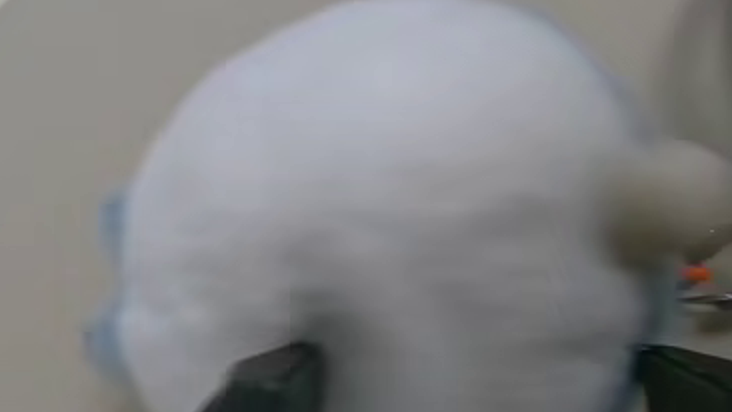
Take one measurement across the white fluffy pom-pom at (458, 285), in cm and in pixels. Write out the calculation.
True size ≈ 7.7 cm
Edge pixels: (169, 124), (626, 380)
Size in pixels = √((626 - 169)² + (380 - 124)²) = 524 px
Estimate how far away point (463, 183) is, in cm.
9.7
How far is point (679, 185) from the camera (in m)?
0.10
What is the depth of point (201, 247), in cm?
10.9
